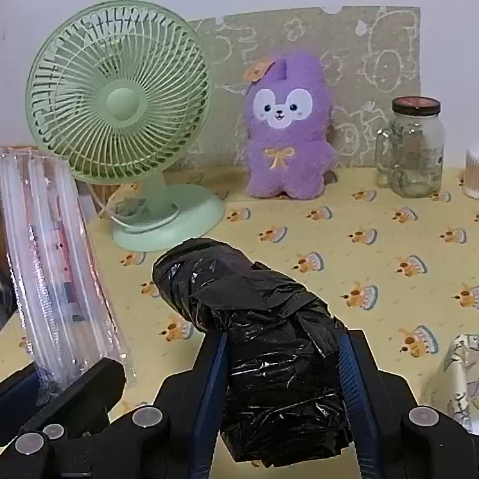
**Question:** which of the black plastic bag roll and the purple plush does the camera see from farther away
**Answer:** purple plush

**Question:** Does the purple plush measure wider than 7 centimeters across? Return a boolean.
**Answer:** True

